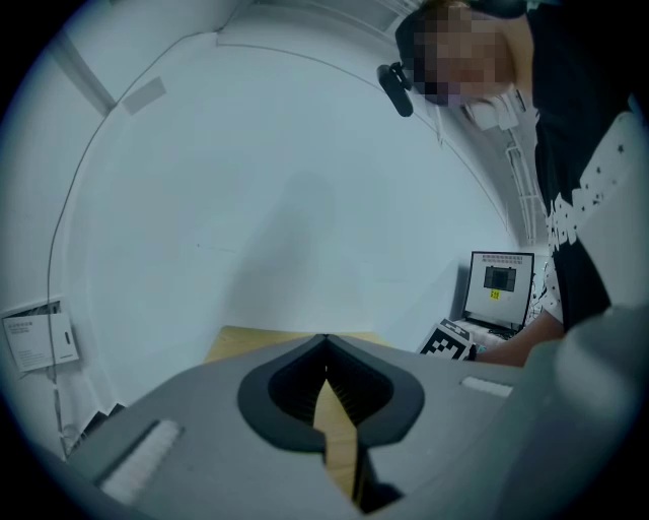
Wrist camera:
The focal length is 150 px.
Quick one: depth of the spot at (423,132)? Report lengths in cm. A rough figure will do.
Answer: Approximately 75 cm.
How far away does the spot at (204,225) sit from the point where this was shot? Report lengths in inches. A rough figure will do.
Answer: Roughly 16 in.
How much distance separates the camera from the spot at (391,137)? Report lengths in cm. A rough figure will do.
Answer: 65 cm from the camera.
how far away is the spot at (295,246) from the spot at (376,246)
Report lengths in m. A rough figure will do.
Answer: I get 0.33 m.
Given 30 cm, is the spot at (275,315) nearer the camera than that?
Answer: no
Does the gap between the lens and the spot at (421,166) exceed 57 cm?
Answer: yes
